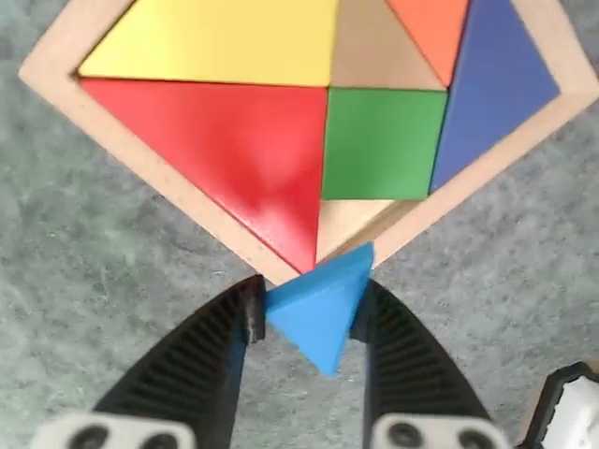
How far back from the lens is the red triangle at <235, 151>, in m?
About 0.129 m.
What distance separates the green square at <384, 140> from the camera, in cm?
I'd estimate 13.0 cm.
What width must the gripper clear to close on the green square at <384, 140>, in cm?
Around 3.5 cm across.
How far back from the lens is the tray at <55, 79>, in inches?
Around 4.6 in.
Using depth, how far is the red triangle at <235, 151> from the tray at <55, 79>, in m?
I'd say 0.052 m.
